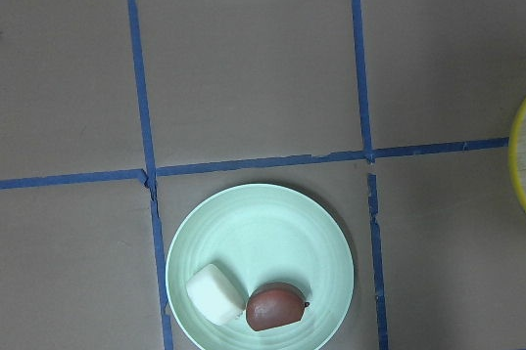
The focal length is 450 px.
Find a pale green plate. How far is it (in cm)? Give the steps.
Position in the image: (264, 233)
Endpoints: (167, 276), (353, 276)
Size in pixels = 353 - 167 = 186 px
Actual size ≈ 20.0 cm
Distance from the camera = focal length · actual size / size in pixels = 450 · 20.0 / 186 = 48.4 cm
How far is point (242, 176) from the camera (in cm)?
50.6
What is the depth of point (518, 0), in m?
0.495
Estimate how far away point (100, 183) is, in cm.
50.5
